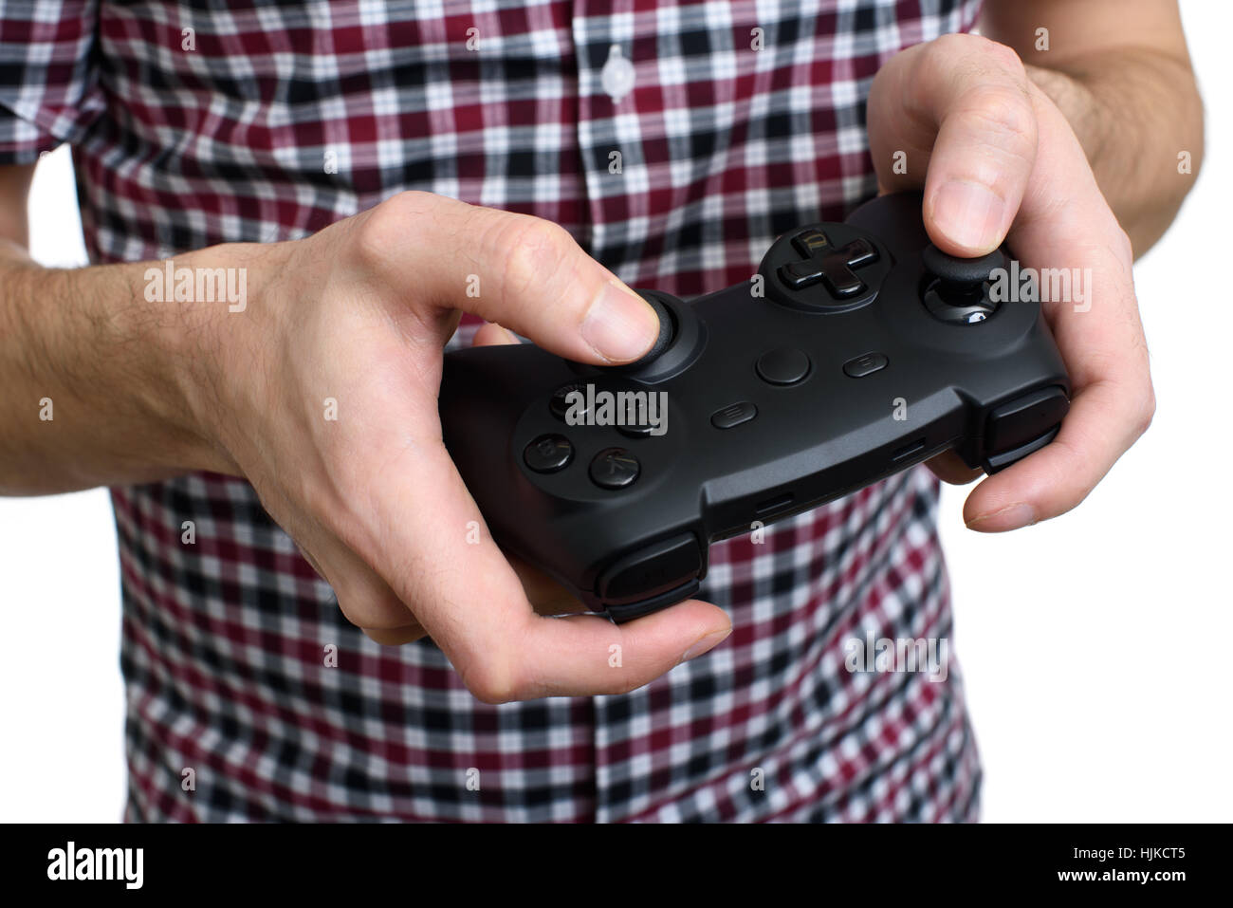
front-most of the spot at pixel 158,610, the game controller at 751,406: the game controller at 751,406
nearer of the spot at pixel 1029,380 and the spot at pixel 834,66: the spot at pixel 1029,380
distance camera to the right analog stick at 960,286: 40.8 cm
